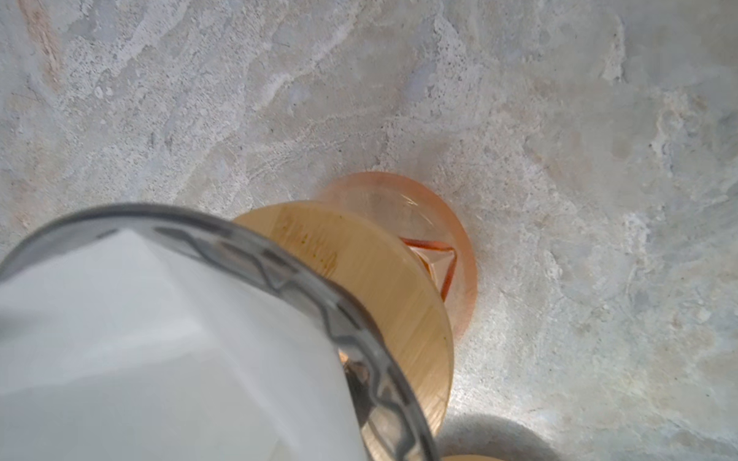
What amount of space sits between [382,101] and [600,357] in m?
0.169

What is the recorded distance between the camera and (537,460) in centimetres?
21.6

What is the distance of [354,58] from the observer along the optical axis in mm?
222

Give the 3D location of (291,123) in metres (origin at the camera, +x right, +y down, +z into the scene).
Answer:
(-0.041, -0.052, 0.237)

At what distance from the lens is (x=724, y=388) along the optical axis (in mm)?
184

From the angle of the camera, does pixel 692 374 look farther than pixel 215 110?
No

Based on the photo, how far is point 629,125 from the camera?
0.186 meters

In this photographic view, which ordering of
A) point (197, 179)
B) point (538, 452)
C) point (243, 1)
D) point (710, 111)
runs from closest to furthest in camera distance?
1. point (710, 111)
2. point (538, 452)
3. point (243, 1)
4. point (197, 179)

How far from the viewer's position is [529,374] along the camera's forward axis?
0.213m

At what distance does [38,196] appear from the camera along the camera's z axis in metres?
0.296

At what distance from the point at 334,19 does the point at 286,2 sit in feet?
0.086

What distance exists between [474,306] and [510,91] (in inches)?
3.98

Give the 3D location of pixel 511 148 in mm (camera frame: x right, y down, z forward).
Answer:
(71, -37, 203)

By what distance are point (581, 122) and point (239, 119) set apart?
0.179 metres

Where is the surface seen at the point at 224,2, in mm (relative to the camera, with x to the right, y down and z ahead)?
(-74, -109, 239)

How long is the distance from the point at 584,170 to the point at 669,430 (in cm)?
13.7

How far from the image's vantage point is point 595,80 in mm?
189

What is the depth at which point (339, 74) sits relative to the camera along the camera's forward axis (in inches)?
8.87

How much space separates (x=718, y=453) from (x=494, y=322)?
0.435 feet

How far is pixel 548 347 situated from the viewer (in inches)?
8.19

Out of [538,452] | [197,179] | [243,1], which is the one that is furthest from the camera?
[197,179]

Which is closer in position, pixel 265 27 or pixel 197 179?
pixel 265 27
